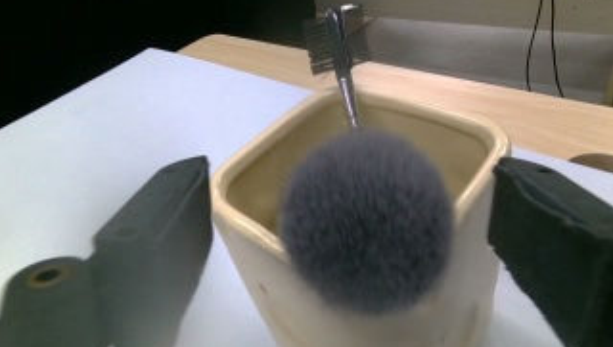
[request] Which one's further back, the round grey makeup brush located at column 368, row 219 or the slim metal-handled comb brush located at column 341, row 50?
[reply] The slim metal-handled comb brush
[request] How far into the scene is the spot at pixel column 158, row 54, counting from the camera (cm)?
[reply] 54.8 centimeters
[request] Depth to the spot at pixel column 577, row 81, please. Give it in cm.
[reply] 128.1 centimeters
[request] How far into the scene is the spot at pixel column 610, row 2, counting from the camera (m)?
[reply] 1.088 meters
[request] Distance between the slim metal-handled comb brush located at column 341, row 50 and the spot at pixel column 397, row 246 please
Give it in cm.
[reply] 11.6 centimeters
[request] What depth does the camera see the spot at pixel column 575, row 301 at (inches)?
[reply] 2.8 inches
